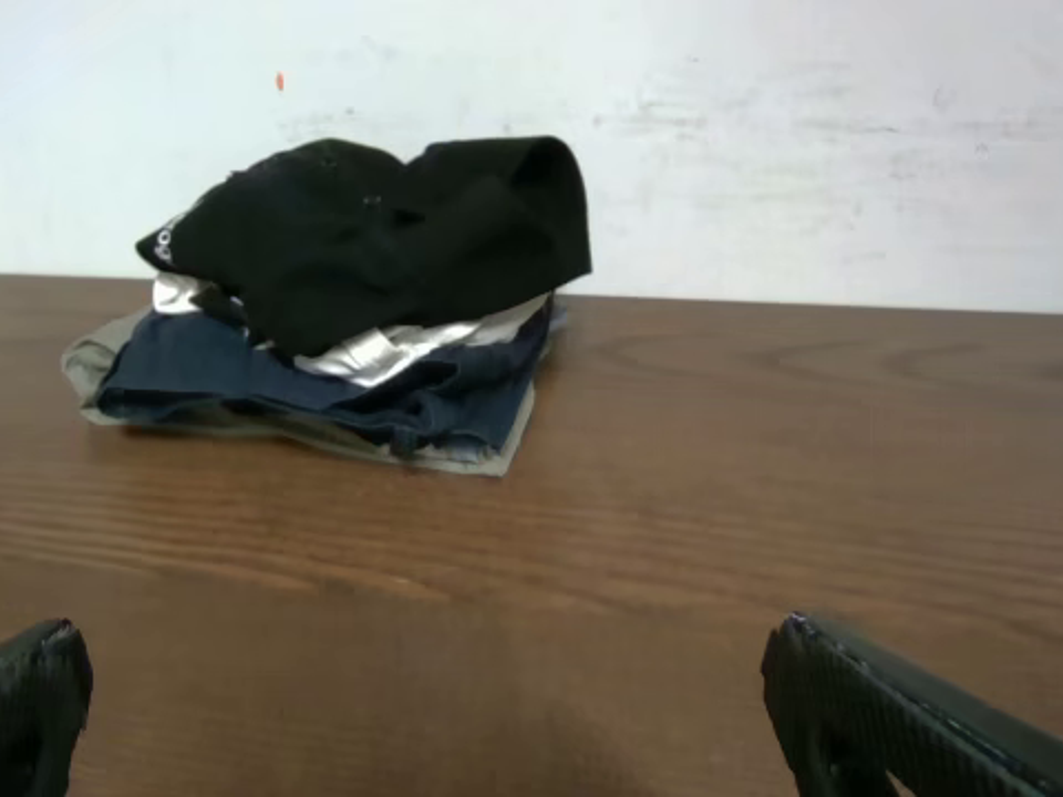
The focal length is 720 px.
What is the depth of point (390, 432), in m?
0.36
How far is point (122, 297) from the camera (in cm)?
61.8
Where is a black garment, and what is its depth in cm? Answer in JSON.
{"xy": [353, 242], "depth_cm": 37.9}
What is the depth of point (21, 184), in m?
0.62
